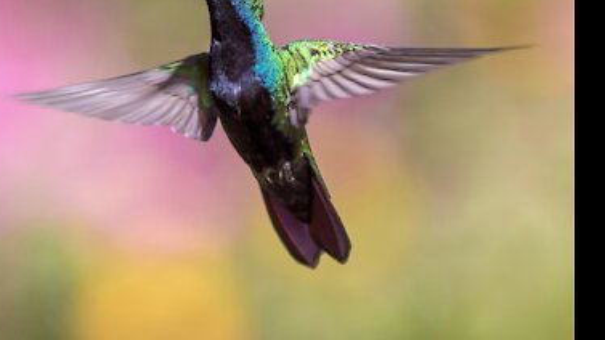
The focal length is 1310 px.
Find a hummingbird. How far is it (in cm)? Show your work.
Position in the image: (259, 98)
Endpoints: (23, 93), (499, 50)
Size in the image = sqrt((499 - 23)**2 + (93 - 50)**2) = 478 px
Actual size ~ 14.5 cm
Distance from the camera = focal length * actual size / size in the image = 1310 * 14.5 / 478 = 39.7 cm
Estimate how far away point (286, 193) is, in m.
0.421
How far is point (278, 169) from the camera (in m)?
0.413
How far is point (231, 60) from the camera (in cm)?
38.2
